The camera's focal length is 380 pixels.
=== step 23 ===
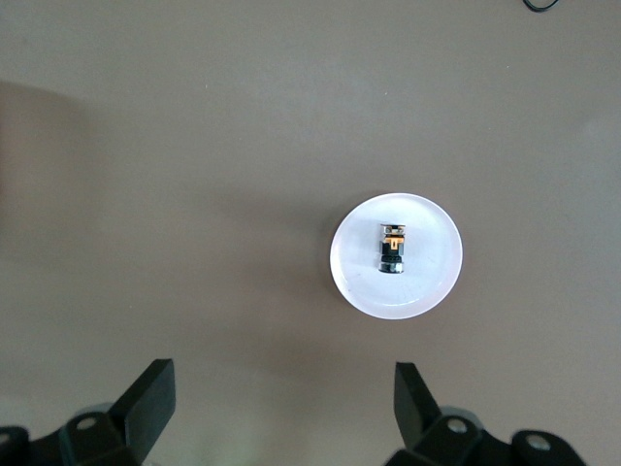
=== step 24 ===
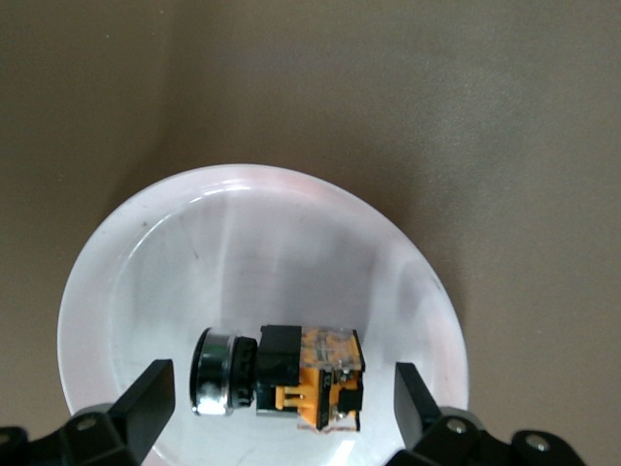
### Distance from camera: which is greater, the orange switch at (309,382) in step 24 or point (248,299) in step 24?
point (248,299) in step 24

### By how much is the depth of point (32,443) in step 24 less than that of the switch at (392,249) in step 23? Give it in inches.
15.7

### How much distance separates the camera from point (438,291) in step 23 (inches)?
21.4

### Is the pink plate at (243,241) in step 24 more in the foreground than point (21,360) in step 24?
yes

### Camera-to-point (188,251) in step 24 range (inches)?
6.9

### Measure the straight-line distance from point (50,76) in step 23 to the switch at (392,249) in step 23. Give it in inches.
20.5

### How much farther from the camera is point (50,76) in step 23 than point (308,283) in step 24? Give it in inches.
13.4

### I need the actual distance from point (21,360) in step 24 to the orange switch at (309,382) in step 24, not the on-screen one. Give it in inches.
6.8

